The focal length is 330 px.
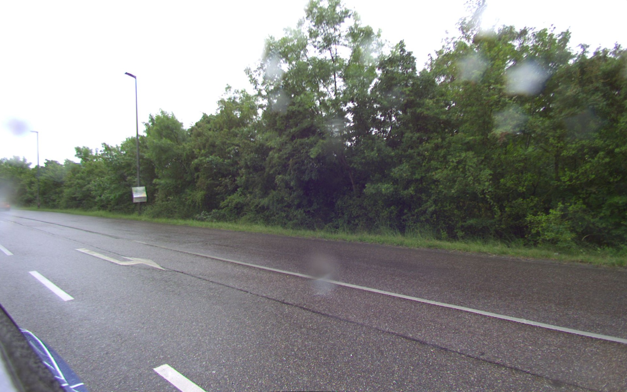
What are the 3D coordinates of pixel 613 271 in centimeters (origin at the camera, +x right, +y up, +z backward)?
(596, -146, -638)

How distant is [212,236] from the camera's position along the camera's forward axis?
1251 cm

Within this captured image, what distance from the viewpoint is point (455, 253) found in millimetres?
8336

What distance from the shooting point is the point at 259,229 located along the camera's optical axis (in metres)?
14.3

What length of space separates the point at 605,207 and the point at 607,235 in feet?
2.94

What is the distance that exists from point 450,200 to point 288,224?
688cm

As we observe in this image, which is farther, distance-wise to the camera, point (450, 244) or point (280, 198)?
point (280, 198)

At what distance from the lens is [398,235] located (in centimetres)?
1092

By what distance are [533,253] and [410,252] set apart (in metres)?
2.77

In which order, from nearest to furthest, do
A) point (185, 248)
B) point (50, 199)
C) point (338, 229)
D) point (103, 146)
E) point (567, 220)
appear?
point (567, 220) → point (185, 248) → point (338, 229) → point (103, 146) → point (50, 199)

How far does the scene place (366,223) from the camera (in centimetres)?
1177

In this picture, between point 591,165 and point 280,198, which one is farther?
point 280,198

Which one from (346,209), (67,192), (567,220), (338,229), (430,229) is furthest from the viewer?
(67,192)

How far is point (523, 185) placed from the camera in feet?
29.6

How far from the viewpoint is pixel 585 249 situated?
25.3 feet

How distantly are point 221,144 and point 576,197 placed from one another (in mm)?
16867

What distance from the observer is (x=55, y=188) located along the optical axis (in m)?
41.8

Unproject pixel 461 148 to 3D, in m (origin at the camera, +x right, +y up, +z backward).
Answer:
(4.89, 1.43, -10.40)

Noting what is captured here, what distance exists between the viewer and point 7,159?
6480cm

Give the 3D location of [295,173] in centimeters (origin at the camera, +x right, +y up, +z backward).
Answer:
(-57, 87, -1387)

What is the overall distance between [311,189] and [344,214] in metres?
2.10

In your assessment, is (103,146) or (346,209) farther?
(103,146)

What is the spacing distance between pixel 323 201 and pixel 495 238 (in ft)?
21.9
